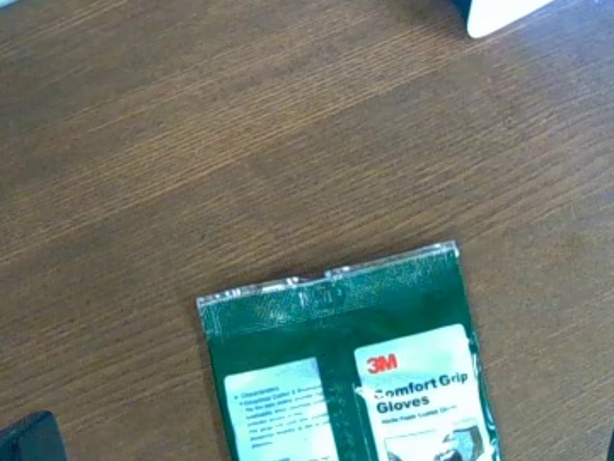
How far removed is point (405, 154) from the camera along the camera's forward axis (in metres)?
0.320

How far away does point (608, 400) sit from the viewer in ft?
0.951

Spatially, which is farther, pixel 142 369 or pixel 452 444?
pixel 142 369

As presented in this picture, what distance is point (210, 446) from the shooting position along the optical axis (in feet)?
0.985

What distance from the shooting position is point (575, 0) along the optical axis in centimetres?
33.0

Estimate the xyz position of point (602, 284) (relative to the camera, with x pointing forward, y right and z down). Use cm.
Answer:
(30.1, 16.7, 3.0)

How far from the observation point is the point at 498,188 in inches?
12.34

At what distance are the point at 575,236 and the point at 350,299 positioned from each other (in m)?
0.134

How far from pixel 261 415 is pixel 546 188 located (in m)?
0.203

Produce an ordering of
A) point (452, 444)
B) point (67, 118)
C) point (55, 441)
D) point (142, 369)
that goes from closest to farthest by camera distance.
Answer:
1. point (55, 441)
2. point (452, 444)
3. point (142, 369)
4. point (67, 118)

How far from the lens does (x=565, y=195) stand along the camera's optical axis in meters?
0.310

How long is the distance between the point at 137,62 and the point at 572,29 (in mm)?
263

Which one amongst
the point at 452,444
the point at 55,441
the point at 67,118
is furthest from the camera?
the point at 67,118

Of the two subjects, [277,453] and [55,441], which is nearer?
[55,441]

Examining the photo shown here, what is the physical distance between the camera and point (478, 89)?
0.324m

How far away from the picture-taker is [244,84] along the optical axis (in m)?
0.334

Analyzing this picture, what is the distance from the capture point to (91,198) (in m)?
0.328

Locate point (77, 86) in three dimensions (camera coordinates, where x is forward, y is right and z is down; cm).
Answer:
(34.0, -13.6, -8.6)

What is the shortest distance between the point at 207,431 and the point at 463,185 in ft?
0.649

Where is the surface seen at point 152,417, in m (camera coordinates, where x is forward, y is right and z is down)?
(0.304, -0.084, 0.102)

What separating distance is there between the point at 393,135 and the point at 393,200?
0.039 m

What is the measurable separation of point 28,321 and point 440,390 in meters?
0.231

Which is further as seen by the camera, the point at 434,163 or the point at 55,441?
the point at 434,163
